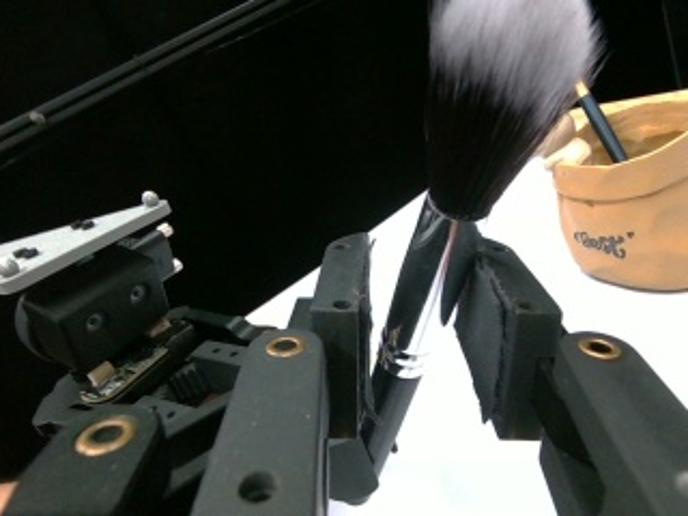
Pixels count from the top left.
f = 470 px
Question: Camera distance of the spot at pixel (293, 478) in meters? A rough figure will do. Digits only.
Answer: 0.05

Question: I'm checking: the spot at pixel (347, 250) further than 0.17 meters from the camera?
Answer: No

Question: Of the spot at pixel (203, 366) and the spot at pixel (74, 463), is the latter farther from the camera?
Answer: No

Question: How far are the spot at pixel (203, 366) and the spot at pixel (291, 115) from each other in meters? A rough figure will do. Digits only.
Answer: 0.98

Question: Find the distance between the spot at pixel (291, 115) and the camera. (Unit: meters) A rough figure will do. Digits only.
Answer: 1.09

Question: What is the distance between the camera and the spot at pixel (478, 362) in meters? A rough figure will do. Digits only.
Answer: 0.09

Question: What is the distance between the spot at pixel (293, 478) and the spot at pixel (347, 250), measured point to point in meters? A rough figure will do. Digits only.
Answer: 0.06

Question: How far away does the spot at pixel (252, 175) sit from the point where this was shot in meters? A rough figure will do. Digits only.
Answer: 1.08

